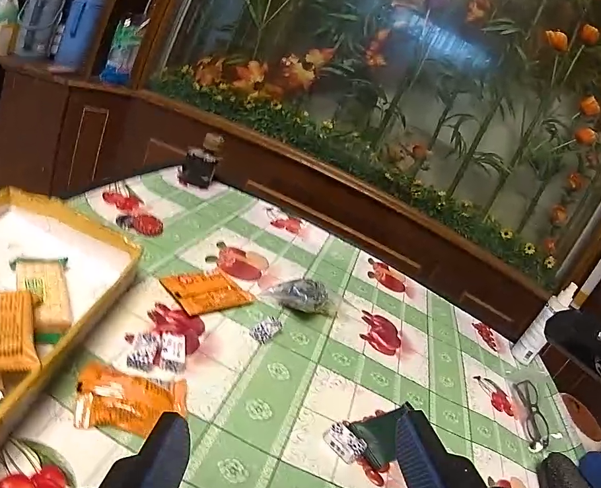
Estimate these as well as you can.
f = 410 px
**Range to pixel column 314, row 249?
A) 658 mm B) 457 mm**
A) 658 mm

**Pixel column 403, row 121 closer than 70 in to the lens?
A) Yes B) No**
A) Yes

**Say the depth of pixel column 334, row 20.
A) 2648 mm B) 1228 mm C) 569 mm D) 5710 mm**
B) 1228 mm

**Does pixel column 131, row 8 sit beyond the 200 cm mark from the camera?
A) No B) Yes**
A) No

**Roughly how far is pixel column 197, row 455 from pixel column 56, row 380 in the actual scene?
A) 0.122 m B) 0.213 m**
A) 0.122 m

